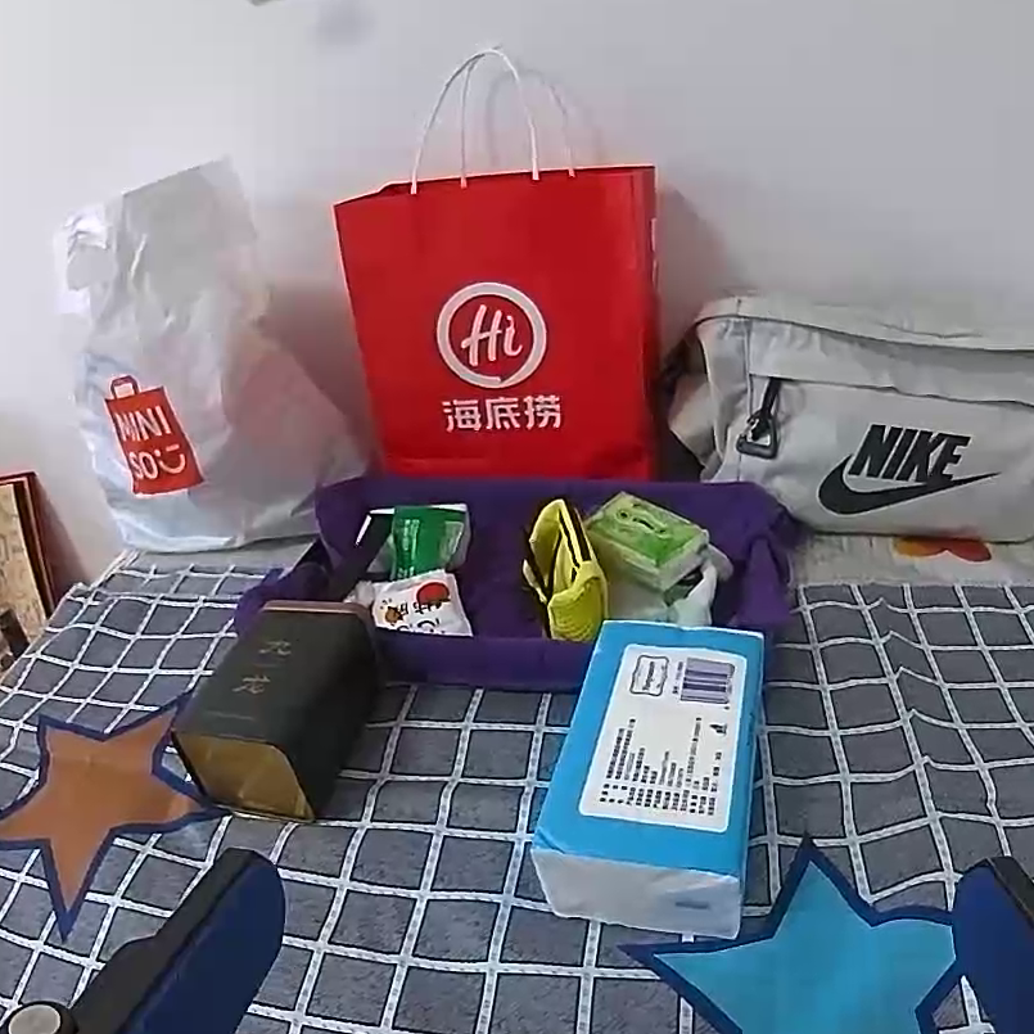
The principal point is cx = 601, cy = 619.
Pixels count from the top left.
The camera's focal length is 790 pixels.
Q: Tell me the coordinates of the yellow pouch in the camera's frame of reference, where the axes are x right, y down, z forward, in cm.
A: (-2.4, -1.2, 45.8)
Q: Determine the 3D coordinates of the blue tissue pack in the camera frame, defined as x right, y down, z forward, and express them in cm.
A: (0.9, 8.2, 32.9)
Q: Hey, could you tell me where the blue star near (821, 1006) sits relative to the gripper camera? Give me x, y, z in cm, with the axes defined as x right, y down, z forward.
A: (8.6, 16.1, 30.7)
